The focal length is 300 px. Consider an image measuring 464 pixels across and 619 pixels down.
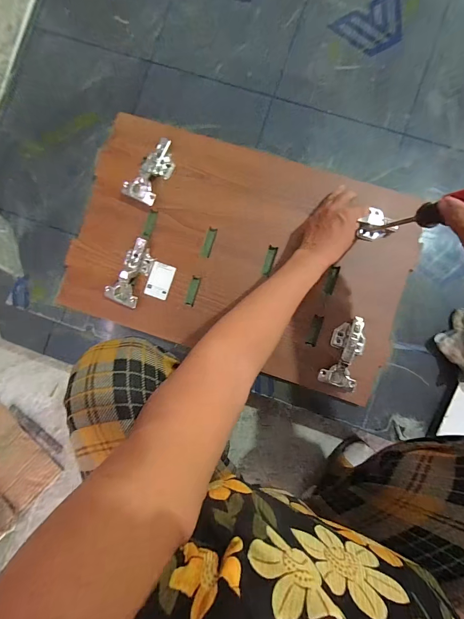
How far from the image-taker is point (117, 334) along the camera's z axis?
0.536 m

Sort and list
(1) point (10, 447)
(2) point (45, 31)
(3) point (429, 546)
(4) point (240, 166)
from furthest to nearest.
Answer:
(1) point (10, 447) → (2) point (45, 31) → (4) point (240, 166) → (3) point (429, 546)

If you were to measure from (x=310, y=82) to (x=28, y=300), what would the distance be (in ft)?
2.110

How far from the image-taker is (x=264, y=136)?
1.761 ft

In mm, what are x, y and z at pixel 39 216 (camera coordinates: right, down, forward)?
(-354, -171, 557)

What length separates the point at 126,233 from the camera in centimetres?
53.2

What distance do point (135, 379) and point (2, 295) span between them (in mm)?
437

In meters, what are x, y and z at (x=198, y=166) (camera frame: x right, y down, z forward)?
(-0.057, -0.244, 0.516)

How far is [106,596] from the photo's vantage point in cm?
14.0

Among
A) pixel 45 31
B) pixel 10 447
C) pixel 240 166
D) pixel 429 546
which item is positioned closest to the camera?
pixel 429 546

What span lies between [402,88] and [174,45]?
40.6cm

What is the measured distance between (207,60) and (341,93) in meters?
0.243

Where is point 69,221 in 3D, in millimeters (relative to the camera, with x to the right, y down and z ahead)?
(-296, -160, 551)

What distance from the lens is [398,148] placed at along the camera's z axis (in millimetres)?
522

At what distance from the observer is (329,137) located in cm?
53.9

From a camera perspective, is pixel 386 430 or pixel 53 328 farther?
pixel 53 328

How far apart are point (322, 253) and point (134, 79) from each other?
468mm

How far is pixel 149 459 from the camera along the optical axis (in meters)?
0.205

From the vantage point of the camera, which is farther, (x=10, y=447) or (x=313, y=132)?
(x=10, y=447)

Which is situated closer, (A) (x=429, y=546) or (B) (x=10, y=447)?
(A) (x=429, y=546)

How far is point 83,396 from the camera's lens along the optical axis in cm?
27.0

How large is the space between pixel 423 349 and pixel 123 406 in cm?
48.7

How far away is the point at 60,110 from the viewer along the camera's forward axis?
53.8 centimetres
